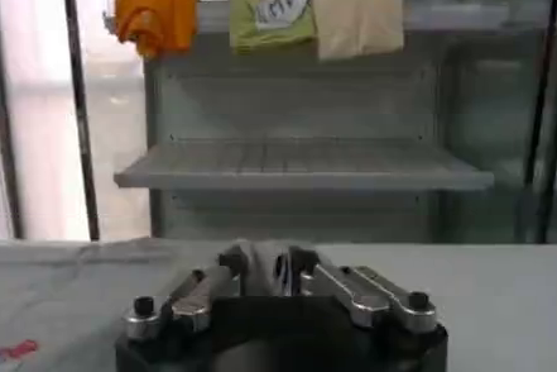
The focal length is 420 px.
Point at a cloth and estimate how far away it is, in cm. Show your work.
Location: (358, 6)
Opposite edges: (317, 23), (402, 16)
Apparent size = sqrt((402 - 317)^2 + (23 - 16)^2) = 85 px
Actual size ≈ 18.5 cm
Depth = focal length * actual size / apparent size = 420 * 18.5 / 85 = 91.4 cm
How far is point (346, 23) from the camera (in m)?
0.91
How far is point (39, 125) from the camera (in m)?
1.66
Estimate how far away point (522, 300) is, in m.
0.35
